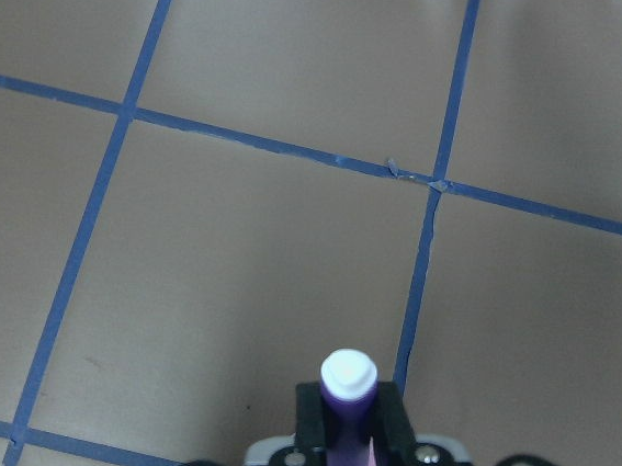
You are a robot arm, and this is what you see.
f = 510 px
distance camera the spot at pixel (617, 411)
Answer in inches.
Around 14.6 inches
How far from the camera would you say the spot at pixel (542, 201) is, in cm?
Around 40.2 centimetres
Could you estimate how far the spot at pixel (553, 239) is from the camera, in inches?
Around 15.6 inches
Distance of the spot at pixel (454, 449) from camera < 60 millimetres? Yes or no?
No
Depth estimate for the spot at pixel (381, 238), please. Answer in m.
Around 0.385 metres
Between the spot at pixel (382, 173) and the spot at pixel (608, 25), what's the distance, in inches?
Around 9.7 inches
